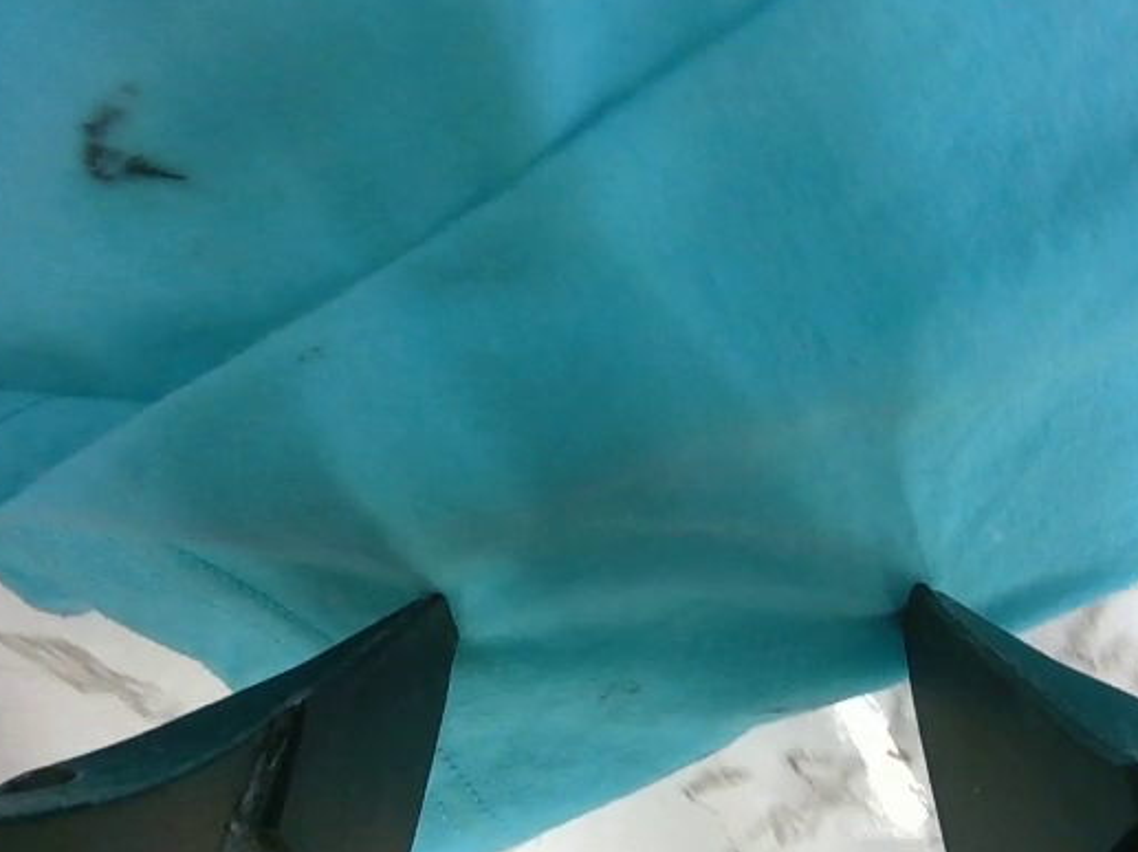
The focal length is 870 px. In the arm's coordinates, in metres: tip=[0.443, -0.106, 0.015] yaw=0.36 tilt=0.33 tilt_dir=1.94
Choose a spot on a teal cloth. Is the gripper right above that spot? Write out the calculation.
Teal cloth: pixel (668, 315)
Where the gripper would land: (674, 613)
Error right in the picture ≈ 0.000 m
Error up in the picture ≈ 0.053 m
Picture right, in the arm's axes = (cos(yaw), sin(yaw)) = (cos(0.36), sin(0.36)) = (0.936, 0.352)
Picture up, in the arm's axes = (-sin(yaw), cos(yaw)) = (-0.352, 0.936)
Move = error right × picture right + error up × picture up = 0.000 × (0.936, 0.352) + 0.053 × (-0.352, 0.936) = (-0.019, 0.050) m
Goal = tip + move = (0.443, -0.106) + (-0.019, 0.050) = (0.424, -0.056) m
Distance to move = √((-0.019)² + 0.050²) = 0.053 m
Lined up (within 0.02 m)? 0.053 ≥ 0.02, so no
